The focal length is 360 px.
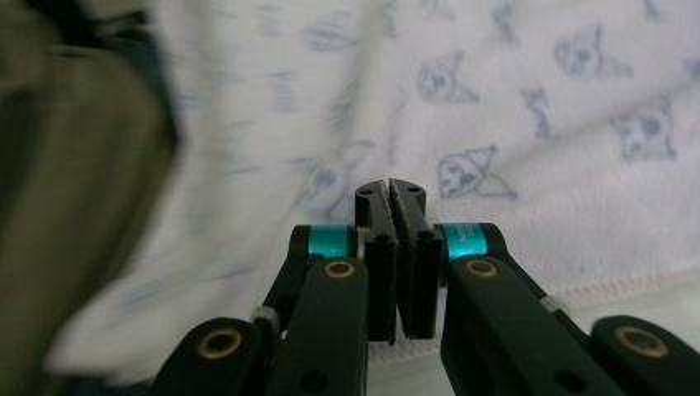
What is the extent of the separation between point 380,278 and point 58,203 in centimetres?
21.1

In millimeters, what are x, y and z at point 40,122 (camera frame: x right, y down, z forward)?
(-183, -44, 211)

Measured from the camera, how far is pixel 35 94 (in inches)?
8.52

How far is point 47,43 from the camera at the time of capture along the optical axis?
0.255m

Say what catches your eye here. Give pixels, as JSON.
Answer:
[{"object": "towel", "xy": [537, 106]}]

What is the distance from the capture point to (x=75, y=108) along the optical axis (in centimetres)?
22.6

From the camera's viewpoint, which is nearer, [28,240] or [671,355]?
[671,355]

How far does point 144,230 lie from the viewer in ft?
0.782

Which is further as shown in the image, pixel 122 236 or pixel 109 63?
pixel 109 63

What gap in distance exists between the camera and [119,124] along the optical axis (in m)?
0.245

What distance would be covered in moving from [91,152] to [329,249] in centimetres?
21.1

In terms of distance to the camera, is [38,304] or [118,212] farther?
[118,212]

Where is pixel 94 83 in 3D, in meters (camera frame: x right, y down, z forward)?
(-0.179, -0.081, 0.251)

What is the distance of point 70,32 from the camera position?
0.370 m

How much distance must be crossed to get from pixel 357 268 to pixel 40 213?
0.214 meters

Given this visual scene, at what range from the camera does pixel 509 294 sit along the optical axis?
0.210ft

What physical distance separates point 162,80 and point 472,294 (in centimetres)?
33.2

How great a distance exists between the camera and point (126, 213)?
0.761ft
